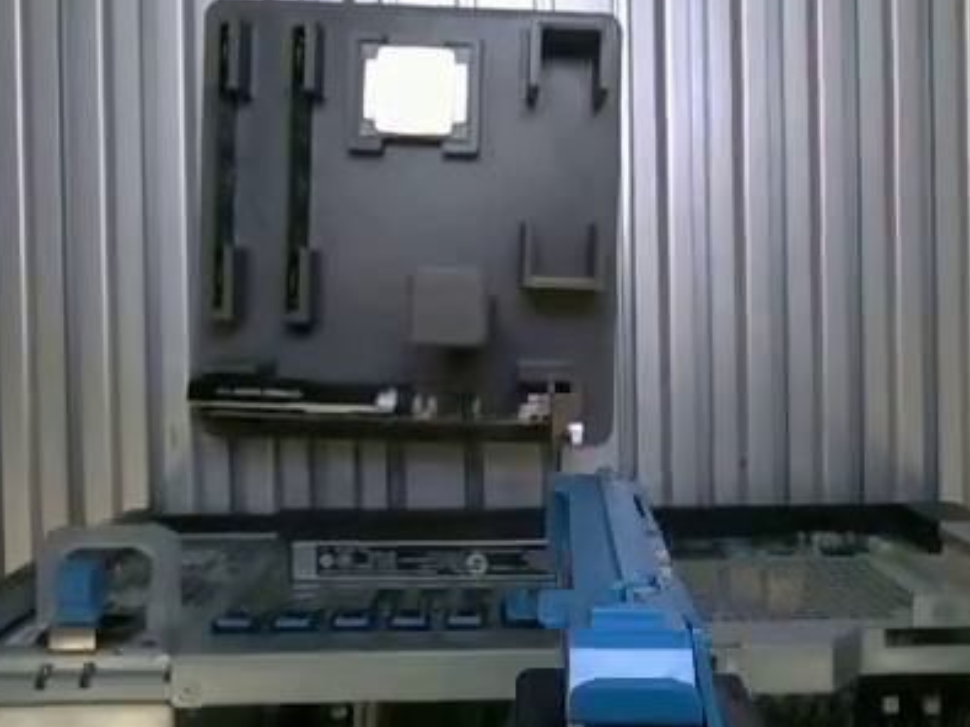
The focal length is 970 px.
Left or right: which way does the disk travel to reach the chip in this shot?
left
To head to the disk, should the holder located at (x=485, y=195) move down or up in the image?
down
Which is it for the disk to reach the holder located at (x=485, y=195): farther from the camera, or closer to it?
farther
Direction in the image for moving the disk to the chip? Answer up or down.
up
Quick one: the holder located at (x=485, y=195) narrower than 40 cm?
yes
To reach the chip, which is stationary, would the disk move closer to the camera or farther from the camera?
farther
